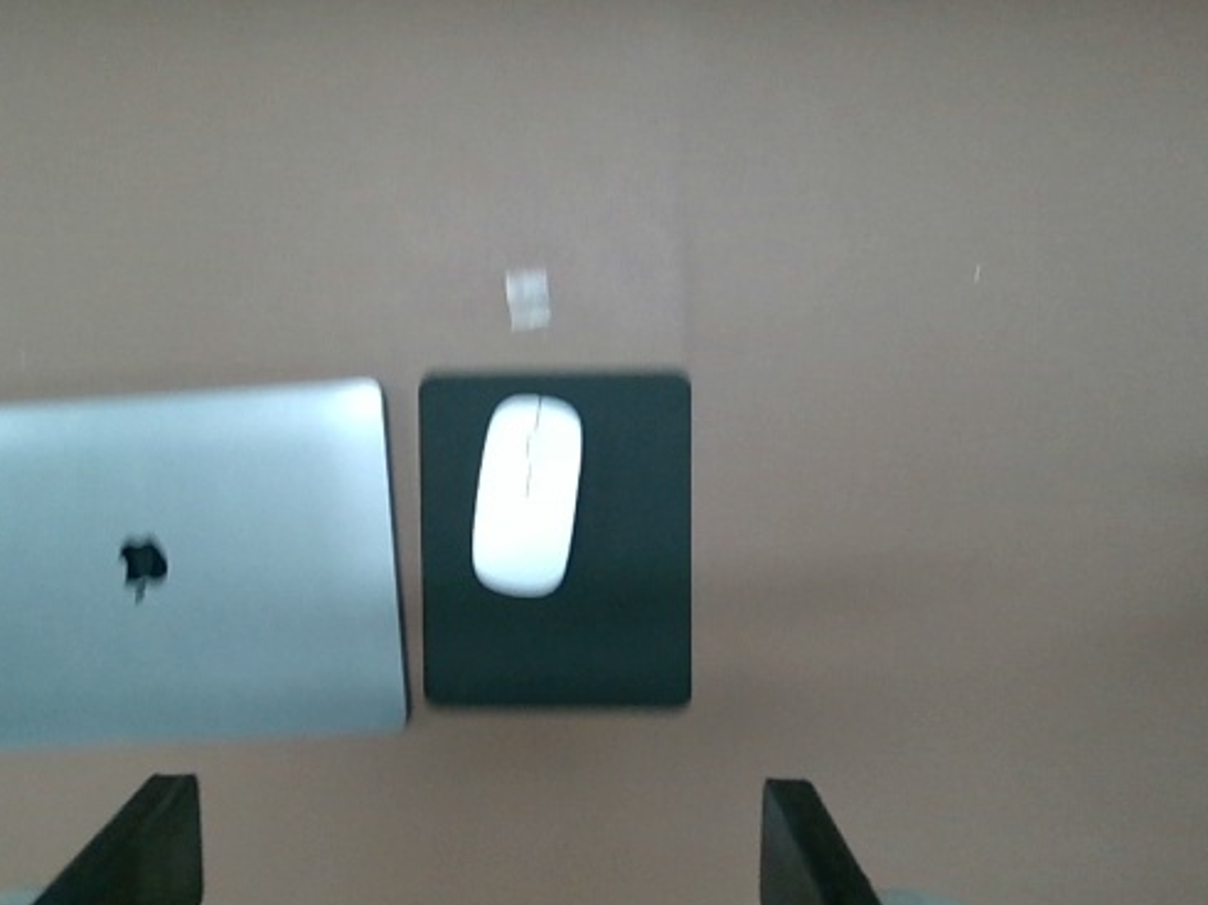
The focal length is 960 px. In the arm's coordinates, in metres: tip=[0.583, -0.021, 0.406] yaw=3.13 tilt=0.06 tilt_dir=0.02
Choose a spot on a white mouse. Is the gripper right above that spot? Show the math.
White mouse: at (527, 485)
Where the gripper would land: (567, 483)
Error right in the image ~ -0.024 m
Error up in the image ~ -0.001 m
Image right, in the arm's axes = (cos(yaw), sin(yaw)) = (cos(3.13), sin(3.13)) = (-1.000, 0.012)
Image up, in the arm's axes = (-sin(yaw), cos(yaw)) = (-0.012, -1.000)
Move = error right * image right + error up * image up = -0.024 * (-1.000, 0.012) + (-0.001) * (-0.012, -1.000) = (0.024, 0.001) m
Goal = tip + move = (0.583, -0.021) + (0.024, 0.001) = (0.607, -0.020) m
Length of the move = sqrt(0.024**2 + 0.001**2) = 0.024 m
Lined up (within 0.02 m)? 0.024 >= 0.02, so no
